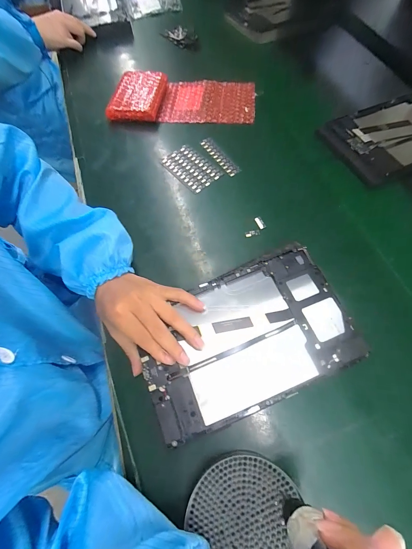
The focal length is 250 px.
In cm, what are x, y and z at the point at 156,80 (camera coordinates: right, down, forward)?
(-9.7, -38.1, 49.5)

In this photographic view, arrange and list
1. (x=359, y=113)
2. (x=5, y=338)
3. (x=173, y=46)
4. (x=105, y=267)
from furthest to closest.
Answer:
(x=173, y=46)
(x=359, y=113)
(x=105, y=267)
(x=5, y=338)

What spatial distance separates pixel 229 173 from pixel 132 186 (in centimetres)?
16.7

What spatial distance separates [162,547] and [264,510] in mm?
99

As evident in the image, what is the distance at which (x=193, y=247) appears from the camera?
37.5 cm

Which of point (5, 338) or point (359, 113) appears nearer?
point (5, 338)

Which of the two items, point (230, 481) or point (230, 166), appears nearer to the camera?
point (230, 481)

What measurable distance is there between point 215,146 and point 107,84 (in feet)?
1.104

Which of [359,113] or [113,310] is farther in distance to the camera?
[359,113]

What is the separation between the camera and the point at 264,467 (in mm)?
254

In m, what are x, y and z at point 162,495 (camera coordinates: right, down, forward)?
(-0.045, 0.225, 0.257)

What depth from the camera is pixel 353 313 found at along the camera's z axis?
318 mm

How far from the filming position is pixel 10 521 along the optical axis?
22.8 cm

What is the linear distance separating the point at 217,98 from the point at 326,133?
0.220 m

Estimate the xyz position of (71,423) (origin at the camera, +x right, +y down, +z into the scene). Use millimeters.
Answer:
(-161, 178, 302)

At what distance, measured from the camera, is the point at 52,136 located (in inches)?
29.67

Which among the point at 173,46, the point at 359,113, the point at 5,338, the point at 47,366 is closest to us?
the point at 5,338

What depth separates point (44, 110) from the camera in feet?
2.352

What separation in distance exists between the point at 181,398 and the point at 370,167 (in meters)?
0.446

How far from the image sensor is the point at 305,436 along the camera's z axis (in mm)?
278

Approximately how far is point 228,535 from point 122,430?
141mm

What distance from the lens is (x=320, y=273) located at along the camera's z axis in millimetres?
313

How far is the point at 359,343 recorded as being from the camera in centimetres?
28.1
